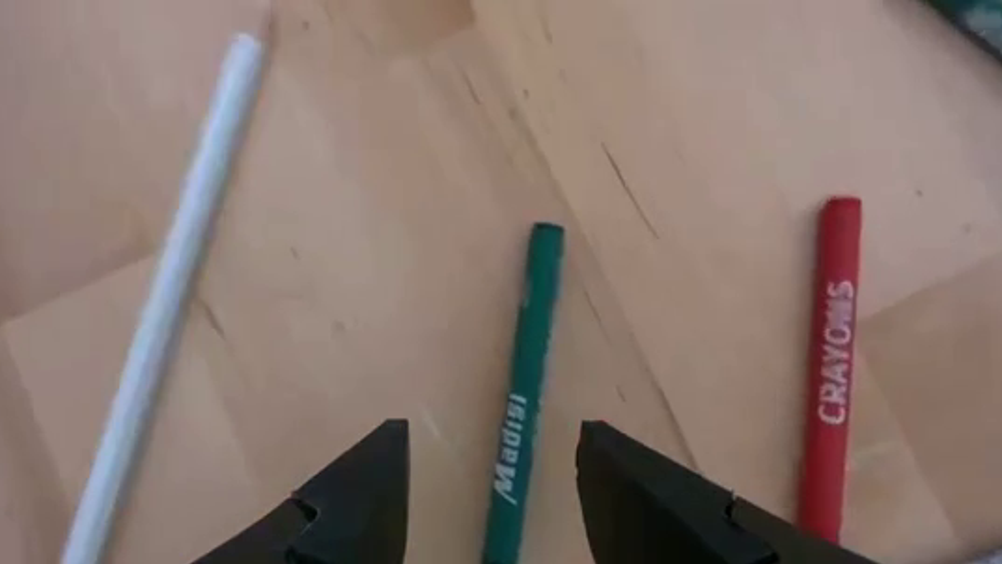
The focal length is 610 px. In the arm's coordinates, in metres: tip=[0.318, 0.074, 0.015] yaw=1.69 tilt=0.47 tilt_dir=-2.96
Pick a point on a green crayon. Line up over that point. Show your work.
Green crayon: pixel (517, 439)
Going straight down, the gripper lands at: (494, 435)
Offset right in the picture ≈ 0.005 m
Offset up in the picture ≈ -0.001 m
Picture right, in the arm's axes = (cos(yaw), sin(yaw)) = (cos(1.69), sin(1.69)) = (-0.119, 0.993)
Picture up, in the arm's axes = (-sin(yaw), cos(yaw)) = (-0.993, -0.119)
Move = offset right · picture right + offset up · picture up = 0.005 · (-0.119, 0.993) + (-0.001) · (-0.993, -0.119) = (0.000, 0.005) m
Goal = tip + move = (0.318, 0.074) + (0.000, 0.005) = (0.318, 0.079) m
Distance to move = √(0.000² + 0.005²) = 0.005 m
Lined up to begin with (within 0.02 m)? 0.005 < 0.02, so yes
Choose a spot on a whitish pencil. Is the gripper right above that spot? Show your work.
Whitish pencil: pixel (159, 299)
Going straight down, the gripper lands at: (494, 435)
Offset right in the picture ≈ -0.076 m
Offset up in the picture ≈ 0.030 m
Picture right, in the arm's axes = (cos(yaw), sin(yaw)) = (cos(1.69), sin(1.69)) = (-0.119, 0.993)
Picture up, in the arm's axes = (-sin(yaw), cos(yaw)) = (-0.993, -0.119)
Move = offset right · picture right + offset up · picture up = -0.076 · (-0.119, 0.993) + 0.030 · (-0.993, -0.119) = (-0.021, -0.079) m
Goal = tip + move = (0.318, 0.074) + (-0.021, -0.079) = (0.297, -0.005) m
Distance to move = √((-0.021)² + (-0.079)²) = 0.082 m
Lined up (within 0.02 m)? 0.082 ≥ 0.02, so no
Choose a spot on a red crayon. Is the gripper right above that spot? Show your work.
Red crayon: pixel (829, 357)
Going straight down, the gripper lands at: (494, 435)
Offset right in the picture ≈ 0.075 m
Offset up in the picture ≈ 0.017 m
Picture right, in the arm's axes = (cos(yaw), sin(yaw)) = (cos(1.69), sin(1.69)) = (-0.119, 0.993)
Picture up, in the arm's axes = (-sin(yaw), cos(yaw)) = (-0.993, -0.119)
Move = offset right · picture right + offset up · picture up = 0.075 · (-0.119, 0.993) + 0.017 · (-0.993, -0.119) = (-0.026, 0.072) m
Goal = tip + move = (0.318, 0.074) + (-0.026, 0.072) = (0.292, 0.146) m
Distance to move = √((-0.026)² + 0.072²) = 0.077 m
Lined up (within 0.02 m)? 0.077 ≥ 0.02, so no
